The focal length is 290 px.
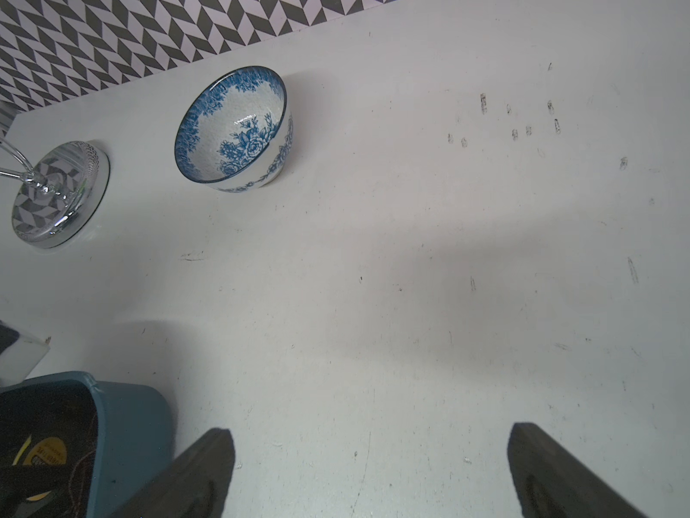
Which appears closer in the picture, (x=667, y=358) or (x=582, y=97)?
(x=667, y=358)

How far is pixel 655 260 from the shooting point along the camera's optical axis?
182mm

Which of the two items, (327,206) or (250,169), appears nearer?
(250,169)

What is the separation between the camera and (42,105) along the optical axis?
0.53 m

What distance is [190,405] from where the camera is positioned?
0.803 feet

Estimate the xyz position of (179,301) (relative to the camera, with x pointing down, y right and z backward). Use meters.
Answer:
(0.041, -0.164, -0.287)

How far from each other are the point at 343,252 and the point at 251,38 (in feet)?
1.09

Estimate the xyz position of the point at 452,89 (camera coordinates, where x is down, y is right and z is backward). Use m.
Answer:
(-0.150, 0.103, -0.279)

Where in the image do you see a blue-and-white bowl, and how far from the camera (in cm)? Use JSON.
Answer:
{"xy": [230, 129], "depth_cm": 31.9}

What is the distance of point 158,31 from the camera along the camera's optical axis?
1.306 ft

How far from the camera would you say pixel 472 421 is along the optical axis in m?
0.18

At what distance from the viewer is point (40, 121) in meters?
0.52

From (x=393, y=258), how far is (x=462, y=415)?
0.11 metres

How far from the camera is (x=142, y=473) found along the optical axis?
0.20 meters

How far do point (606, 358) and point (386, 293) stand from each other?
14.2 centimetres

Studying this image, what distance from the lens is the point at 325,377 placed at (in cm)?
21.9

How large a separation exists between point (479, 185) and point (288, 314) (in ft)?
0.61

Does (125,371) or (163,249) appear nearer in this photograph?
(125,371)
